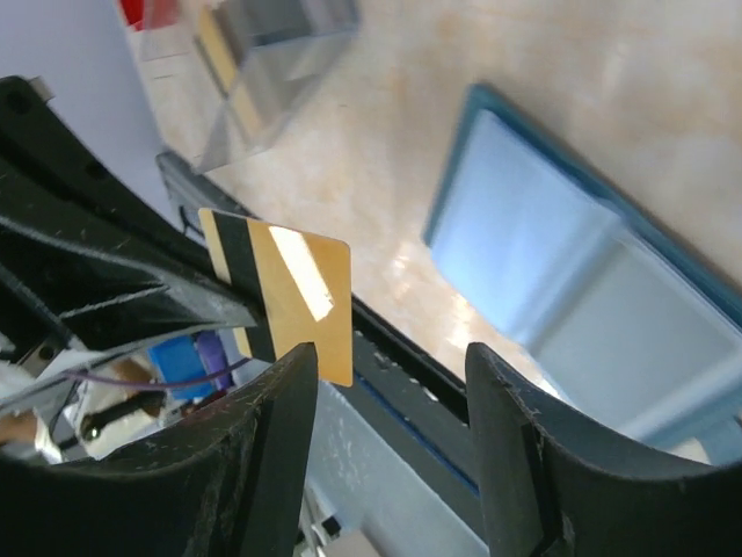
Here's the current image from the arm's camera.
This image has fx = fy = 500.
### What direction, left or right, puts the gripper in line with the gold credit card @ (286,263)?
left

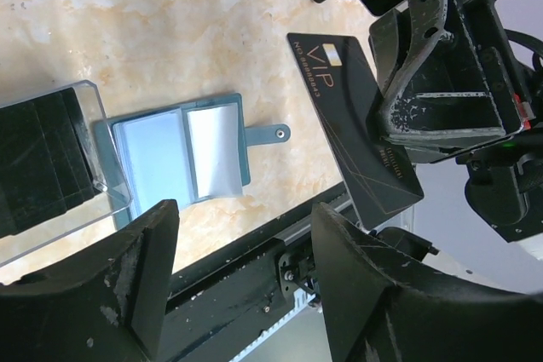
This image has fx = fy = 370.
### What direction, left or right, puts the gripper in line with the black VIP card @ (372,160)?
right

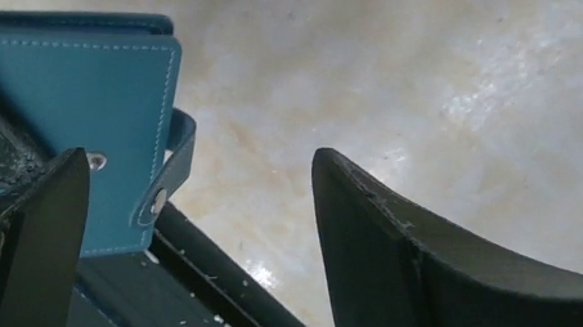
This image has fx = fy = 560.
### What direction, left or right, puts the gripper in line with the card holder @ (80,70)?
left

